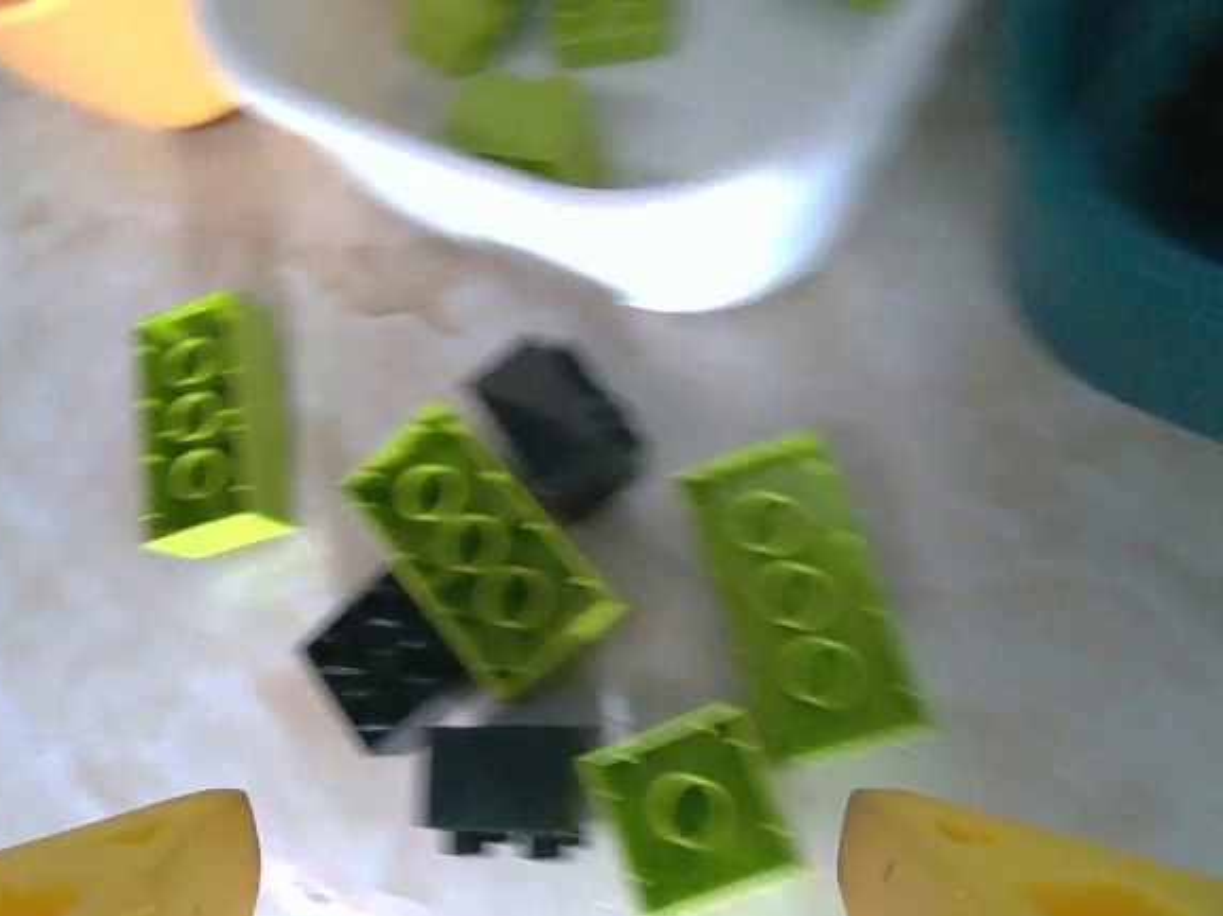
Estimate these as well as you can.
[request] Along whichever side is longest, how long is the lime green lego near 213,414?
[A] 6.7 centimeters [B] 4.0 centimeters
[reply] A
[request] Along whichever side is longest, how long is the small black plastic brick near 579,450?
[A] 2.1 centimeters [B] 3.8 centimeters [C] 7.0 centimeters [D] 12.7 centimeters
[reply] B
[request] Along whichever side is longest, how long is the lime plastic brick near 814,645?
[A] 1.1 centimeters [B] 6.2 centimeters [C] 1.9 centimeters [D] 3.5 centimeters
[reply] B
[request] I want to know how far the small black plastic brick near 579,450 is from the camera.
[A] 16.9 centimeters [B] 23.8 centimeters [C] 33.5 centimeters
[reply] A
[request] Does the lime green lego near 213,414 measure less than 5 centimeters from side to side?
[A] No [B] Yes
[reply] B
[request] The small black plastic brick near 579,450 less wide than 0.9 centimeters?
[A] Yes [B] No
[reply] B
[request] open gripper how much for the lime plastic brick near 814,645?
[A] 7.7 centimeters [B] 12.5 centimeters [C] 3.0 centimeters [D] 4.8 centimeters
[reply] C
